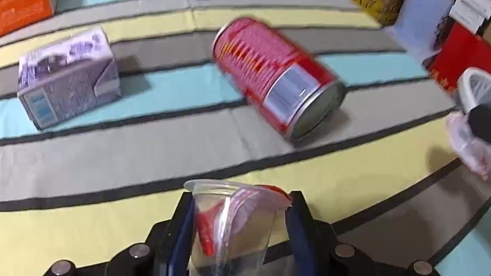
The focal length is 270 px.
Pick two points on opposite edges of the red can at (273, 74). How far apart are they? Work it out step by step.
Actual size ≈ 4.6 cm
Opposite edges: (247, 101), (301, 47)
Size in pixels = √((301 − 247)² + (101 − 47)²) = 76 px
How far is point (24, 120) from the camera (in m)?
0.153
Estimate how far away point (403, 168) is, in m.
0.169
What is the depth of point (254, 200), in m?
0.100
